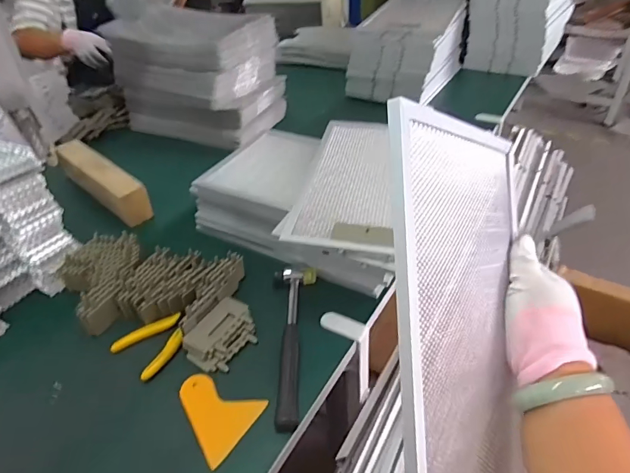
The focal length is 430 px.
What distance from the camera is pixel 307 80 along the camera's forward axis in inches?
53.26

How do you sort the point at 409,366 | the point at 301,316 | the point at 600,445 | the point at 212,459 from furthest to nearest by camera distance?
the point at 301,316
the point at 212,459
the point at 600,445
the point at 409,366

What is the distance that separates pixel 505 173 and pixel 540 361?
172mm

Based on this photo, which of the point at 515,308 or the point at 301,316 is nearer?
the point at 515,308

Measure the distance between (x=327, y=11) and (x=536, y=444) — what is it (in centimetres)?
147.4

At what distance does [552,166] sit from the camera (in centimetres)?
115.8

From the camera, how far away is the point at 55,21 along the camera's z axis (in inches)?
54.73

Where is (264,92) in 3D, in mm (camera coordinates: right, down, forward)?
(-114, -327, 982)

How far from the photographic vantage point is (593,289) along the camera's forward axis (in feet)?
2.933

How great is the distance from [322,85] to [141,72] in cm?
54.8

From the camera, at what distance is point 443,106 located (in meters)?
1.299

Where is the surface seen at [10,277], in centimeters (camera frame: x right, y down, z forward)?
(-43.5, 5.8, 61.9)

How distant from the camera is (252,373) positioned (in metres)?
0.524

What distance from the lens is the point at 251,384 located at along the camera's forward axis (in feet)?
1.683

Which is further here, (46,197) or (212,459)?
(46,197)

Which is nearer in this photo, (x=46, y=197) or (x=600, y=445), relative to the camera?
(x=600, y=445)

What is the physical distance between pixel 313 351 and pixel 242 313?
0.106m

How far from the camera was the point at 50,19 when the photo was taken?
137.3cm

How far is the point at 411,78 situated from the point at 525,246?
0.743 metres

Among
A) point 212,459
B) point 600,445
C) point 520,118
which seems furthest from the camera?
point 520,118

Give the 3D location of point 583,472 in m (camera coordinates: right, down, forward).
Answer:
(0.191, 0.168, 0.308)

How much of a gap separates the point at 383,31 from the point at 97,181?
70.9 centimetres

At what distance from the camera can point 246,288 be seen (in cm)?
64.1
